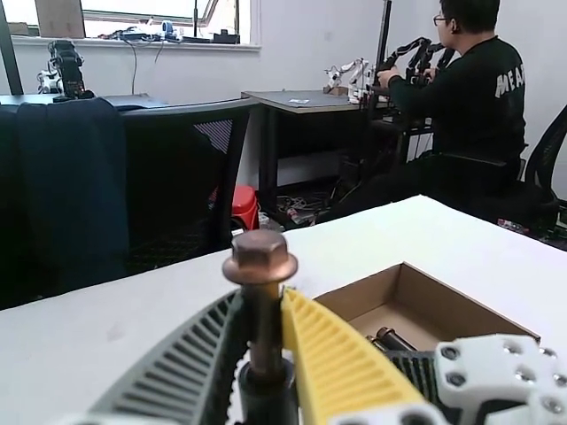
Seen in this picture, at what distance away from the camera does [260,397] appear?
0.135 metres

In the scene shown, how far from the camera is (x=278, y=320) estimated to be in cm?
12.2

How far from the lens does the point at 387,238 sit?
0.745 m

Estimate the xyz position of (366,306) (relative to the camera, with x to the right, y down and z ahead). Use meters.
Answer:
(0.107, 0.122, 0.527)

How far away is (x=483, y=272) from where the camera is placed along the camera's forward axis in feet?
2.127

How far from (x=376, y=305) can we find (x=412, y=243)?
0.233 meters

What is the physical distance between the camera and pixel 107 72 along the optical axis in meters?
2.104

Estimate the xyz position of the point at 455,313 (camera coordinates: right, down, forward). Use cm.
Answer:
(20.8, 12.2, 49.1)

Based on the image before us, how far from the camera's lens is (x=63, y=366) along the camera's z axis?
0.431 meters

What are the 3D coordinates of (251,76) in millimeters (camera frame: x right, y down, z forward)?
(-214, -862, 2508)

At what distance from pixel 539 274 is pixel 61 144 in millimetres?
762

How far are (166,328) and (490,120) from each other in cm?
138.3

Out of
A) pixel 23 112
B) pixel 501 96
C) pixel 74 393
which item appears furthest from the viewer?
pixel 501 96

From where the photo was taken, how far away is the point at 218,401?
0.280 feet

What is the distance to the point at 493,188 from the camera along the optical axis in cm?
146.7

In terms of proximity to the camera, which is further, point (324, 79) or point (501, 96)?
point (324, 79)

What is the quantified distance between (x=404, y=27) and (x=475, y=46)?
1.677 m

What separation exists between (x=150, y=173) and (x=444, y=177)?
114.4 centimetres

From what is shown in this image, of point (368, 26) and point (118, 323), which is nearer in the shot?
point (118, 323)

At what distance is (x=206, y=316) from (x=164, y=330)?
1.363ft

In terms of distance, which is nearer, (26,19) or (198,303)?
(198,303)

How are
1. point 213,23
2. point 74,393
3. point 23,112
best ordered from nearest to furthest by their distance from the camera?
point 74,393 → point 23,112 → point 213,23

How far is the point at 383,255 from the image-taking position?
27.12 inches
